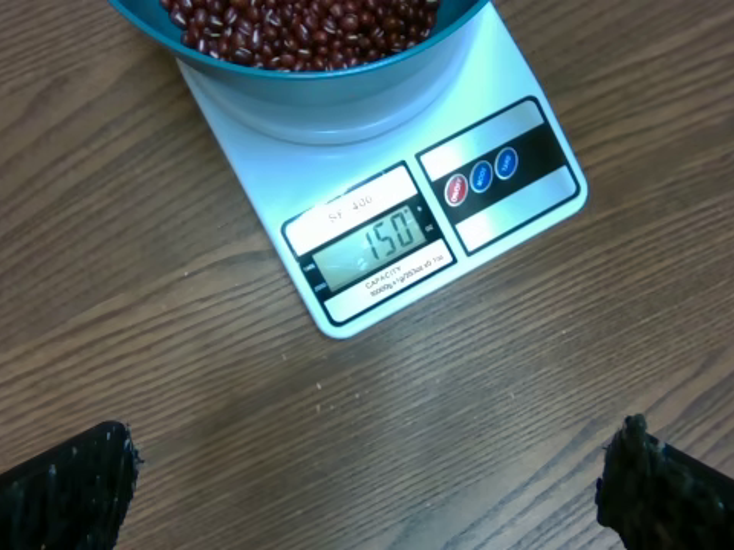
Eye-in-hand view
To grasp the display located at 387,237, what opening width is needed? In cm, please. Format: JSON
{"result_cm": 2.0}
